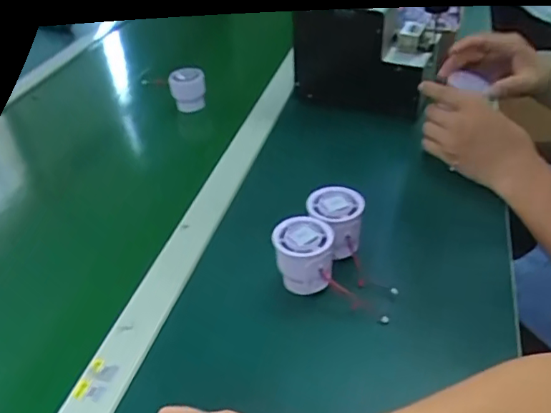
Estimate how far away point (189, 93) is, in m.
0.751
